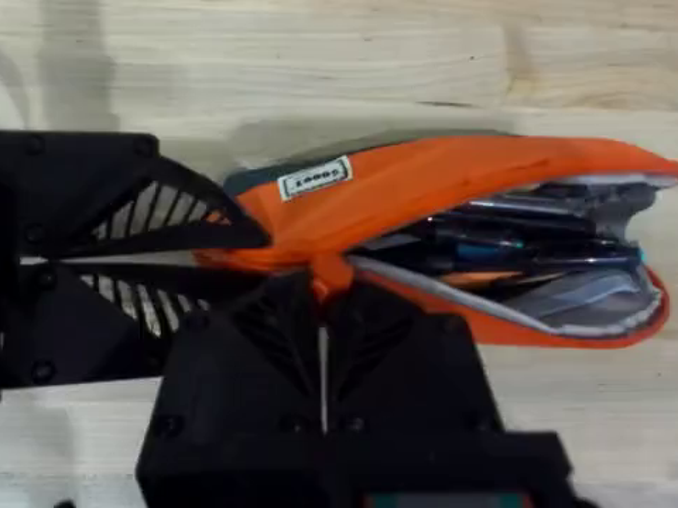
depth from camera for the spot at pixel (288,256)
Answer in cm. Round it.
21

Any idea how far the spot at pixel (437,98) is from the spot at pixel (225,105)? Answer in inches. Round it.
5

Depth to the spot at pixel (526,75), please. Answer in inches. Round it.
12

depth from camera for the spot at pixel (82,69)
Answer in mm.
281

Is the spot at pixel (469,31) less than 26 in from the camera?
yep

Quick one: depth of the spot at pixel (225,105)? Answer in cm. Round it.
29

